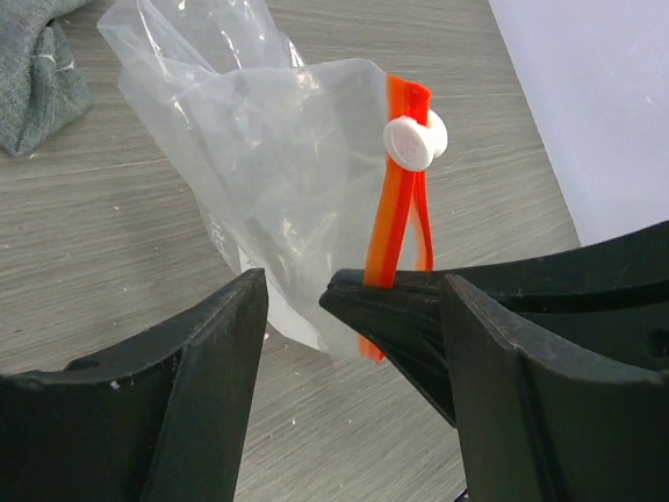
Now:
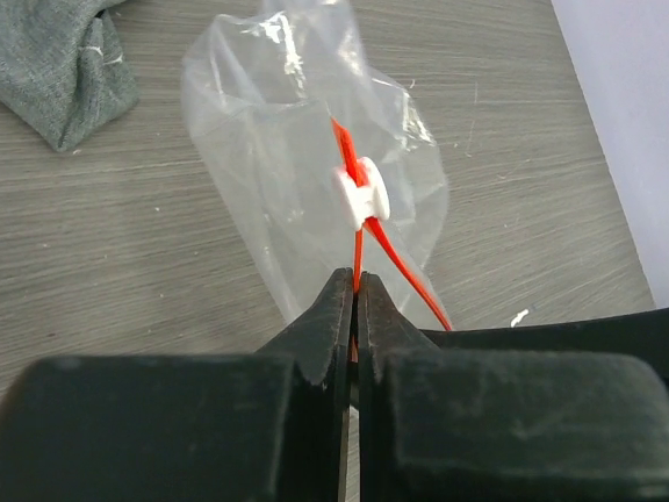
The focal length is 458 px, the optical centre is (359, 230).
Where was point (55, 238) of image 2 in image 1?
[16, 239]
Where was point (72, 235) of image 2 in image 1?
[34, 235]
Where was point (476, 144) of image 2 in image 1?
hidden
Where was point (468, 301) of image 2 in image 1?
hidden
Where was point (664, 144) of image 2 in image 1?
[596, 132]
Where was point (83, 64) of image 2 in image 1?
[36, 71]
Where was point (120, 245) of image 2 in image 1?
[81, 244]
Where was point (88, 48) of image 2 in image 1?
[41, 56]
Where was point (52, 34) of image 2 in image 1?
[4, 43]
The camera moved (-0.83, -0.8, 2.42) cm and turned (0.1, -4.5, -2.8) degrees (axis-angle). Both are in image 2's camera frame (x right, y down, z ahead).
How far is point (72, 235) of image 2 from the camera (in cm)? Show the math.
Match in image 1: (34, 235)
Lens distortion: small
With the camera's turn undone = (34, 235) rotated by (-0.1, 4.5, 2.8) degrees = (85, 221)
Shift in y = 221 - 235 = -14 px
Pixels from centre = 221 - 230 = -9 px
Depth = (focal length * move down - pixels from centre * move ahead) / shift = (458 * (-0.8) - (-9) * 2.42) / (-14) = (-366.4 - (-21.78)) / (-14) = -344.62 / (-14) = 24.6 cm
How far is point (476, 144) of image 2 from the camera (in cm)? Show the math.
Match in image 1: hidden, so can't triangulate
Estimated depth ≈ 46.7 cm
